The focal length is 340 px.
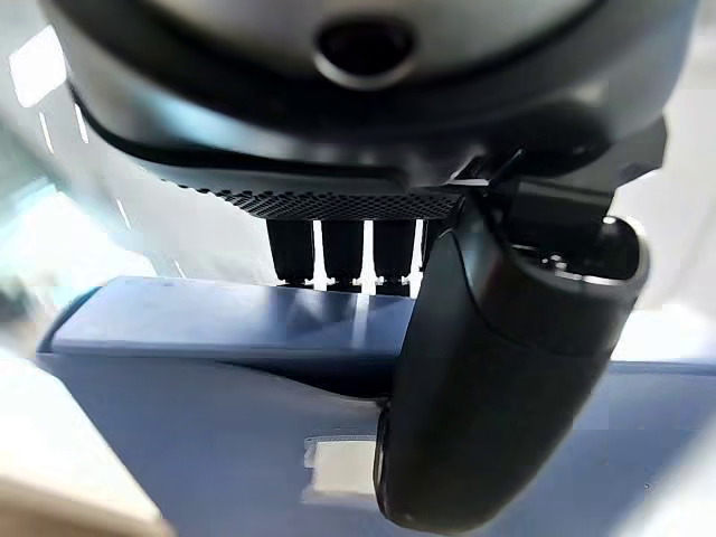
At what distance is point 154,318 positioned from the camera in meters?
0.106

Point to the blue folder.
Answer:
(191, 404)

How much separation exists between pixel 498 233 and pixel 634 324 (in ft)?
0.287

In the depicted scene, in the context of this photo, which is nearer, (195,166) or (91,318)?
(195,166)

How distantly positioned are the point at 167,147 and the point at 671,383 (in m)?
0.154

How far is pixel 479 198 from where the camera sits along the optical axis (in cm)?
6.5

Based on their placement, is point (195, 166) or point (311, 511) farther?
point (311, 511)

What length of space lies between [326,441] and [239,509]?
5.4cm

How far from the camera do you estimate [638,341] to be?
10.8cm

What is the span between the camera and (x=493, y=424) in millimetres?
71

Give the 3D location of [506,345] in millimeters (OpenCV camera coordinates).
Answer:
(24, 11, 62)

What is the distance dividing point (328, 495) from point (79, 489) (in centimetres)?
7.4

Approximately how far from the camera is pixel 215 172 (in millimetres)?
66

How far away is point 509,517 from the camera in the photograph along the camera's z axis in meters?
0.159

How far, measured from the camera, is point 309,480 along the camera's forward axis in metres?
0.118

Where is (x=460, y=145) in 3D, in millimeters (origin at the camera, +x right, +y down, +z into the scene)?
(15, -24, 60)

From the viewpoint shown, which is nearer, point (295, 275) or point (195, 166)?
point (195, 166)

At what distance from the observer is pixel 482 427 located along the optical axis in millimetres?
72
